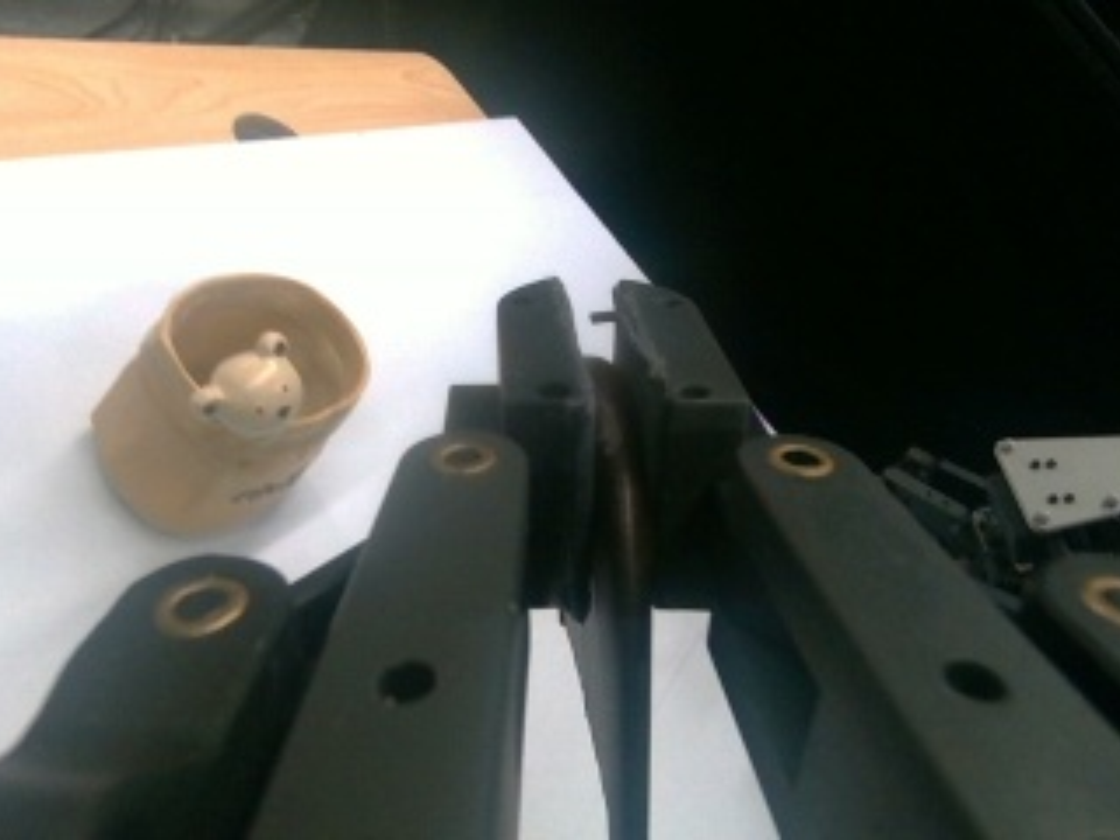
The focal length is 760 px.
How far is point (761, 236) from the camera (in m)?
1.20
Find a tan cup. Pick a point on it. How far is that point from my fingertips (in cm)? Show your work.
Where the fingertips would meet: pixel (572, 387), depth ~ 10.8 cm
Tan cup: pixel (201, 477), depth ~ 26.6 cm
Ahead = object depth - fingertip depth = 26.6 - 10.8 = 15.8 cm
Right of the fingertips ~ -12.3 cm
Down from the fingertips ~ 2.5 cm
Straight-line distance = sqrt(ahead**2 + right**2 + down**2) = sqrt(15.8**2 + (-12.3)**2 + 2.5**2) = 20.2 cm
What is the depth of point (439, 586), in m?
0.06
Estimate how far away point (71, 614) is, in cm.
26.0
